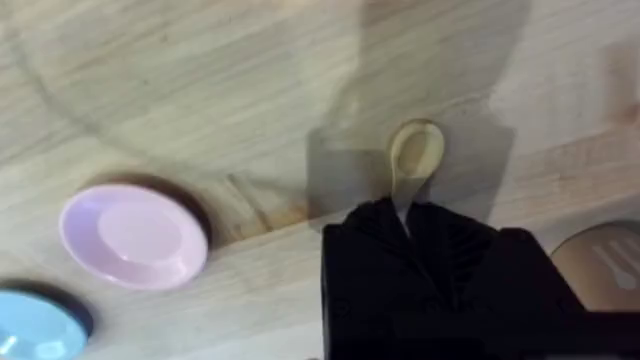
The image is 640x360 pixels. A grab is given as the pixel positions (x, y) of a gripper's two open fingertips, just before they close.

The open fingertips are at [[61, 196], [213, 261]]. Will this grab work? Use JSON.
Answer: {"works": true}

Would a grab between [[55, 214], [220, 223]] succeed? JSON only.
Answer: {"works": true}

